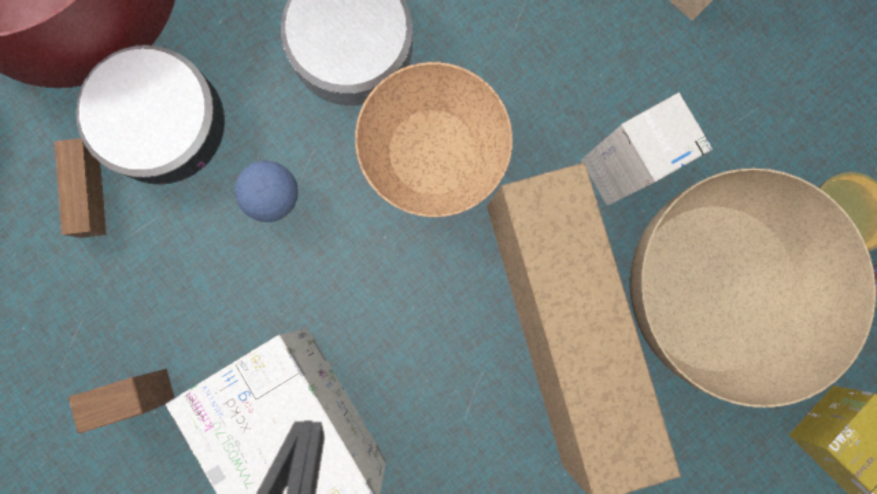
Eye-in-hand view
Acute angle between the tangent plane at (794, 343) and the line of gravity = 29 deg
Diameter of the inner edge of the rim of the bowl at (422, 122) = 96 mm
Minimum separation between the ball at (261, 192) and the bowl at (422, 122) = 46 mm
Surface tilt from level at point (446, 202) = 58 deg
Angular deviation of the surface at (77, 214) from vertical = 90 deg
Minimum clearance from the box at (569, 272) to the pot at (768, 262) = 15 mm
